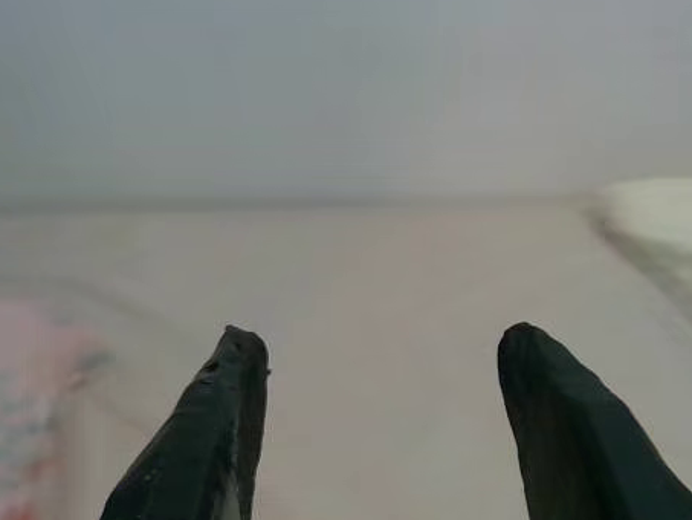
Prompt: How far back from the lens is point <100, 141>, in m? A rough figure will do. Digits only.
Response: 0.86

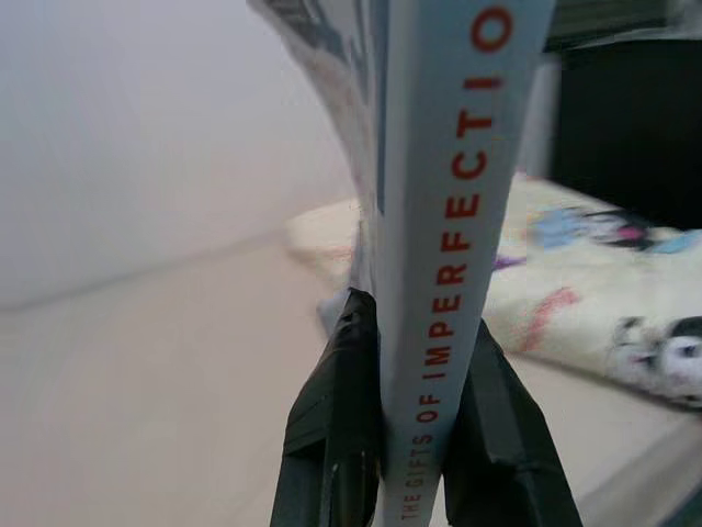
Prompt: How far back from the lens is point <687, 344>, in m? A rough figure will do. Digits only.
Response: 0.59

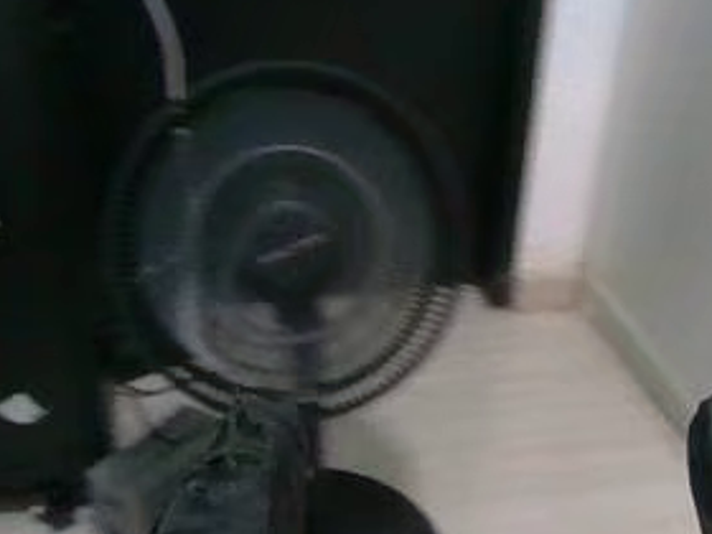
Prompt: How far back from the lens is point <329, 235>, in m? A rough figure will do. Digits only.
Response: 0.96

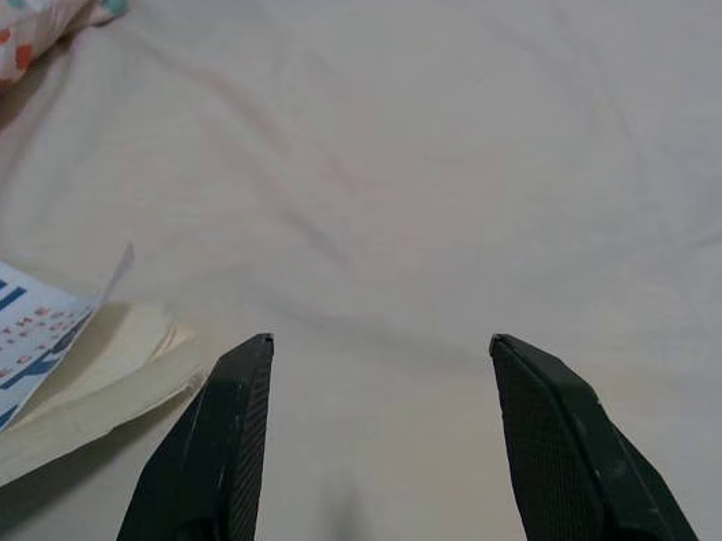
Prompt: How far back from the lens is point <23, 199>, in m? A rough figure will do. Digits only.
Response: 0.35

